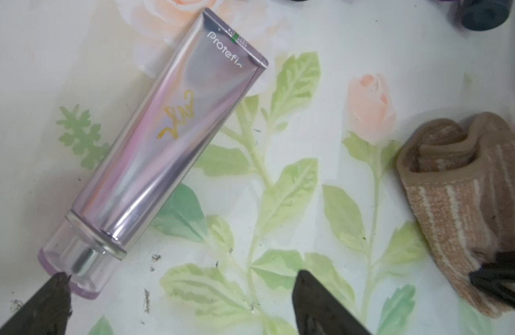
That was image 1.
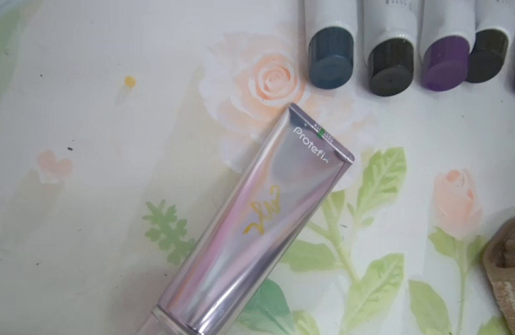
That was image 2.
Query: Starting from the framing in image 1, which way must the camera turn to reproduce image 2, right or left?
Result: left
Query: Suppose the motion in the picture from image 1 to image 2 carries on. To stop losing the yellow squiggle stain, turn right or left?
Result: right
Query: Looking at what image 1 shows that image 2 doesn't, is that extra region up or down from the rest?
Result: down
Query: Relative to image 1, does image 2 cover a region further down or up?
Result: up
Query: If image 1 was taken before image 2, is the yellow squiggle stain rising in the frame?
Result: no
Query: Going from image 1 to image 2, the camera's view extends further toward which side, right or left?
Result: left
